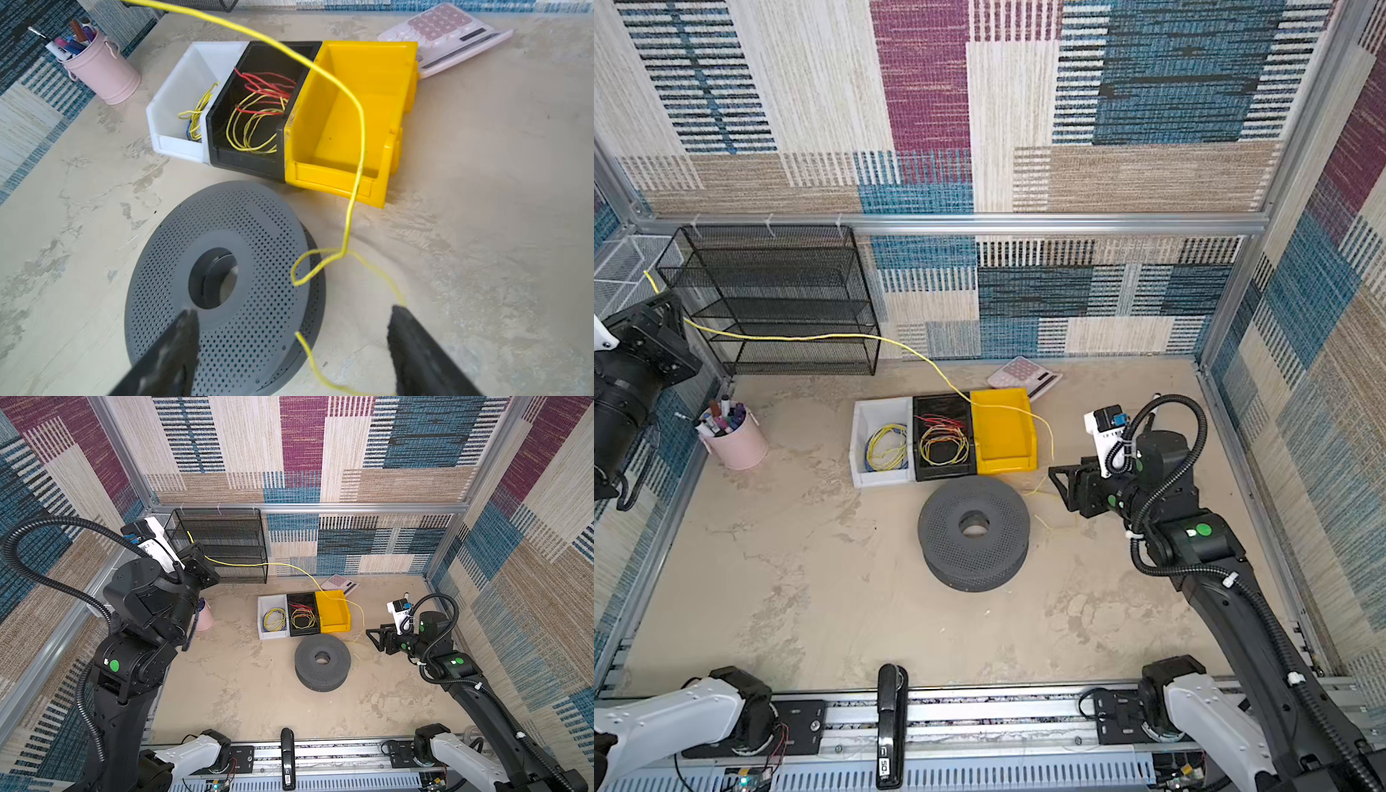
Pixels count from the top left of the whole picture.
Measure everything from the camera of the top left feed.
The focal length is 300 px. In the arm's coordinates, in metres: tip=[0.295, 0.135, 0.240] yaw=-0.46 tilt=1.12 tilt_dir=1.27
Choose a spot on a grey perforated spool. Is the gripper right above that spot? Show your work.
Grey perforated spool: pixel (242, 220)
Where the gripper would land: (368, 366)
Error right in the picture ~ -0.106 m
Error up in the picture ~ 0.121 m
Picture right, in the arm's axes = (cos(yaw), sin(yaw)) = (cos(-0.46), sin(-0.46)) = (0.896, -0.444)
Picture up, in the arm's axes = (-sin(yaw), cos(yaw)) = (0.444, 0.896)
Move = error right * picture right + error up * picture up = -0.106 * (0.896, -0.444) + 0.121 * (0.444, 0.896) = (-0.041, 0.155) m
Target = tip + move = (0.295, 0.135) + (-0.041, 0.155) = (0.254, 0.290) m
Length of the move = sqrt((-0.041)**2 + 0.155**2) = 0.160 m
Lined up (within 0.02 m)? 0.160 >= 0.02, so no
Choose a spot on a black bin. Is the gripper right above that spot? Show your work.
Black bin: pixel (242, 155)
Where the gripper would land: (368, 366)
Error right in the picture ~ -0.124 m
Error up in the picture ~ 0.217 m
Picture right, in the arm's axes = (cos(yaw), sin(yaw)) = (cos(-0.46), sin(-0.46)) = (0.896, -0.444)
Picture up, in the arm's axes = (-sin(yaw), cos(yaw)) = (0.444, 0.896)
Move = error right * picture right + error up * picture up = -0.124 * (0.896, -0.444) + 0.217 * (0.444, 0.896) = (-0.015, 0.249) m
Target = tip + move = (0.295, 0.135) + (-0.015, 0.249) = (0.280, 0.384) m
Length of the move = sqrt((-0.015)**2 + 0.249**2) = 0.249 m
Lined up (within 0.02 m)? 0.249 >= 0.02, so no
